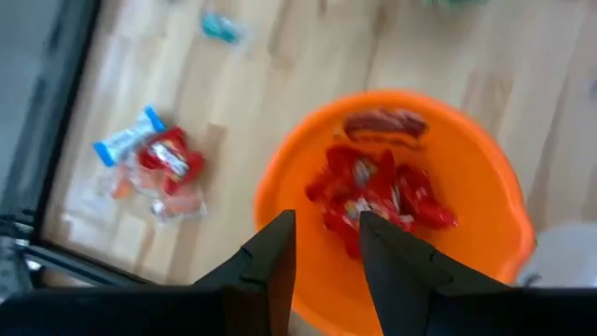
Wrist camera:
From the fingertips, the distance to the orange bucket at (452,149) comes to 15 centimetres.
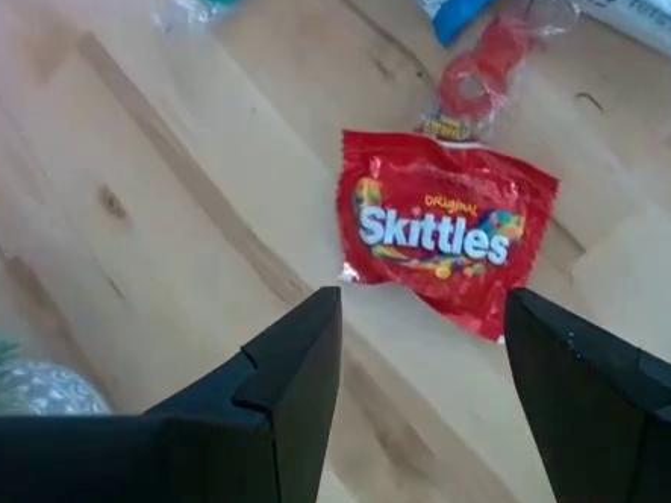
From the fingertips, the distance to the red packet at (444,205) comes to 8 centimetres.
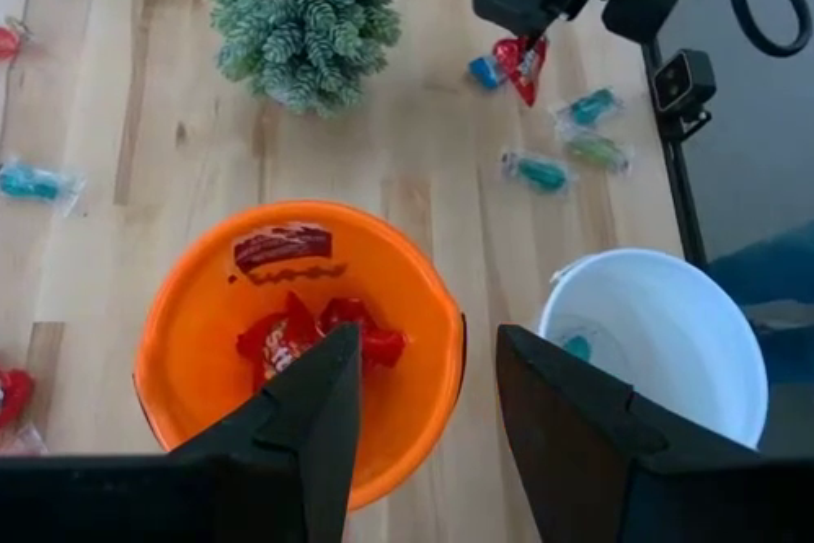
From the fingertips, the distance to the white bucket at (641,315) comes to 34 centimetres.
